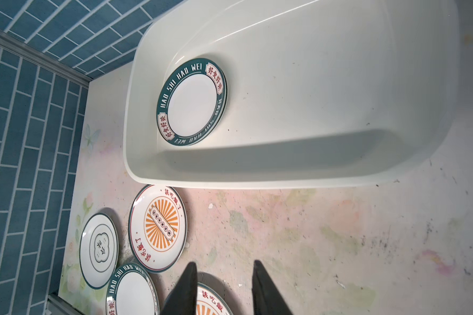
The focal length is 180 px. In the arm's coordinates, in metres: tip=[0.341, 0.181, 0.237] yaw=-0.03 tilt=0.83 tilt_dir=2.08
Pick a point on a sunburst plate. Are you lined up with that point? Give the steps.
Sunburst plate: at (216, 305)
Spot straight below the gripper: (287, 228)
Offset right in the image ≈ -0.128 m
Offset up in the image ≈ -0.128 m
Image right, in the arm's axes = (cos(yaw), sin(yaw)) = (cos(-0.03), sin(-0.03)) = (1.000, -0.030)
Image up, in the arm's axes = (-sin(yaw), cos(yaw)) = (0.030, 1.000)
Move = offset right · image right + offset up · image up = -0.128 · (1.000, -0.030) + (-0.128) · (0.030, 1.000) = (-0.132, -0.124) m
New position = tip + move = (0.341, 0.181) + (-0.132, -0.124) = (0.209, 0.057) m
Distance to move = √((-0.132)² + (-0.124)²) = 0.181 m
Lined up (within 0.02 m)? 0.181 ≥ 0.02, so no
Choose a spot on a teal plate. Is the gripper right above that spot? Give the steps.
Teal plate: at (132, 296)
Spot straight below the gripper: (287, 228)
Offset right in the image ≈ -0.346 m
Offset up in the image ≈ -0.159 m
Image right, in the arm's axes = (cos(yaw), sin(yaw)) = (cos(-0.03), sin(-0.03)) = (1.000, -0.030)
Image up, in the arm's axes = (-sin(yaw), cos(yaw)) = (0.030, 1.000)
Move = offset right · image right + offset up · image up = -0.346 · (1.000, -0.030) + (-0.159) · (0.030, 1.000) = (-0.351, -0.149) m
New position = tip + move = (0.341, 0.181) + (-0.351, -0.149) = (-0.010, 0.032) m
Distance to move = √((-0.351)² + (-0.149)²) = 0.381 m
Lined up (within 0.02 m)? 0.381 ≥ 0.02, so no
